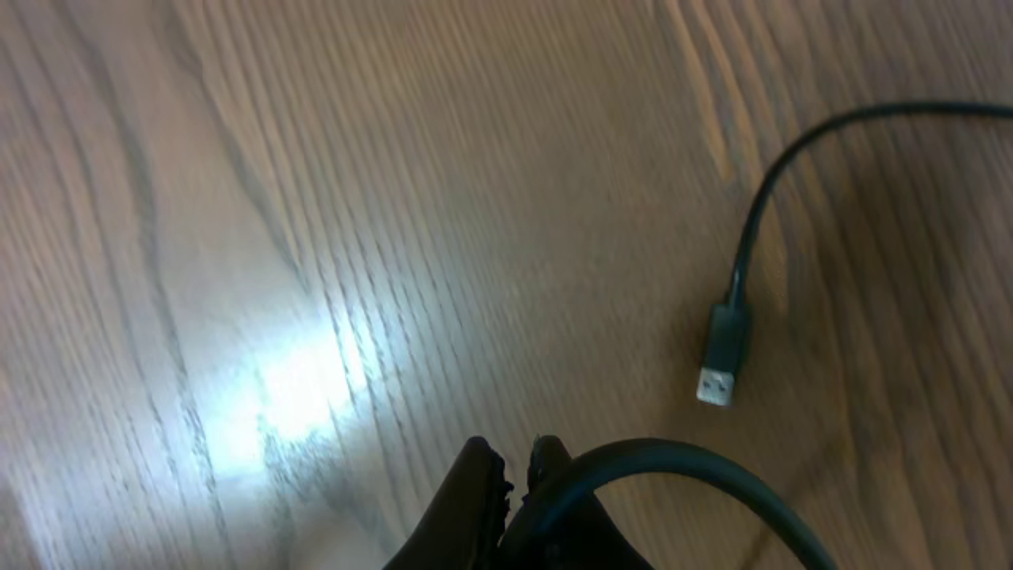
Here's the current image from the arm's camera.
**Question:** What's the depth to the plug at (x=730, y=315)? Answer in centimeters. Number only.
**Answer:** 20.8

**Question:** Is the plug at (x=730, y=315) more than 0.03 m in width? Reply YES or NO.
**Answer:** NO

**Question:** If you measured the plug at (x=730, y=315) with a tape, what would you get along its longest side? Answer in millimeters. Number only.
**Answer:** 40

